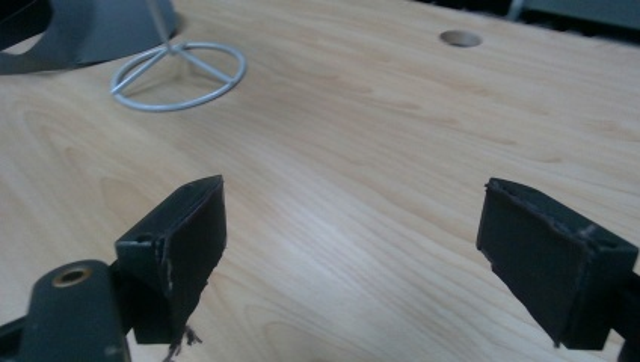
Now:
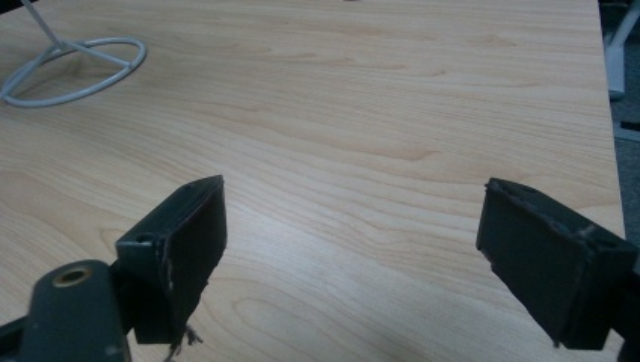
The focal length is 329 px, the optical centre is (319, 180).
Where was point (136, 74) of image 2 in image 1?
[236, 92]
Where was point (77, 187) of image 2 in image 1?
hidden
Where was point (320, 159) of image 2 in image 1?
[424, 240]
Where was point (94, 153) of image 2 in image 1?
[197, 177]
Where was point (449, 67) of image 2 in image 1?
[563, 153]
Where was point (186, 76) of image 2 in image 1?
[285, 104]
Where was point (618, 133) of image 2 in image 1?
out of view
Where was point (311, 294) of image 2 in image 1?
out of view
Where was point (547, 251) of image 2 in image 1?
on the gripper
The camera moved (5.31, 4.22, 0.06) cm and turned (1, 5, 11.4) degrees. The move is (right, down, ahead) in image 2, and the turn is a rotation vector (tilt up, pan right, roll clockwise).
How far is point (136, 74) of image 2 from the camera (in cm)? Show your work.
Same point in image 1: (236, 92)
Lens distortion: small
Without the rotation = (236, 92) rotated by (-1, -5, -11.4) degrees = (190, 117)
Shift in x = 190 − 136 = 54 px
Pixels from centre = 190 − 319 = -129 px
Depth = (focal length × move right − pixels from centre × move ahead) ÷ shift = (329 × 5.31 − (-129) × 0.06) ÷ 54 = (1746.99 − (-7.74)) ÷ 54 = 1754.73 ÷ 54 = 32.5 cm
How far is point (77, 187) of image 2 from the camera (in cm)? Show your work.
Same point in image 1: hidden, so can't triangulate
Depth by eye ≈ 21.3 cm
